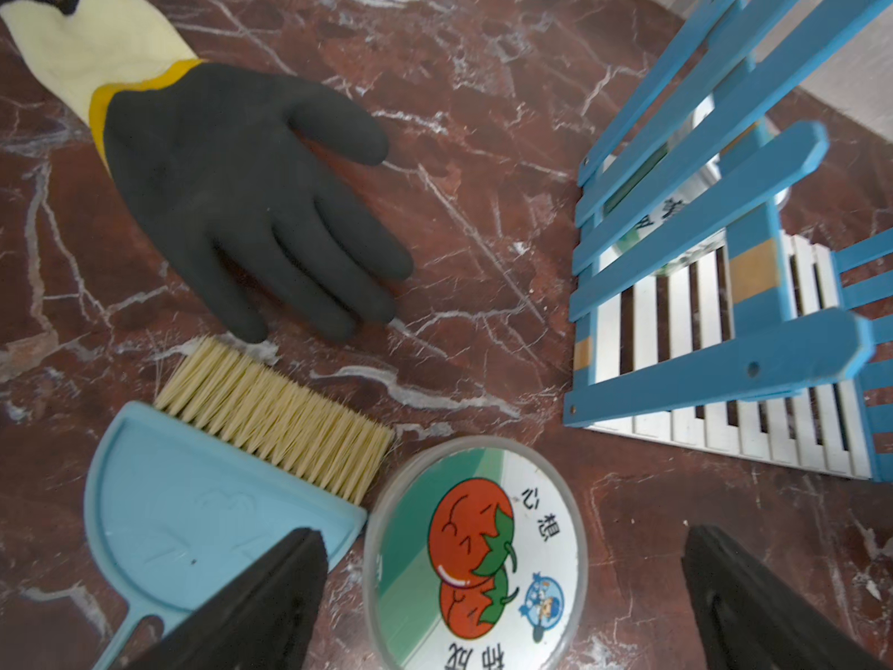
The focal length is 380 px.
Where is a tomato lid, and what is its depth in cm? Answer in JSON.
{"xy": [474, 540], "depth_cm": 13.5}
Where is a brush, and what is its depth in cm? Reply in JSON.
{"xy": [225, 394], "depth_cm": 18.6}
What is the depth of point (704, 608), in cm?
8.7
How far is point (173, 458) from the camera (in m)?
0.173
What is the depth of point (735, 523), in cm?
27.9
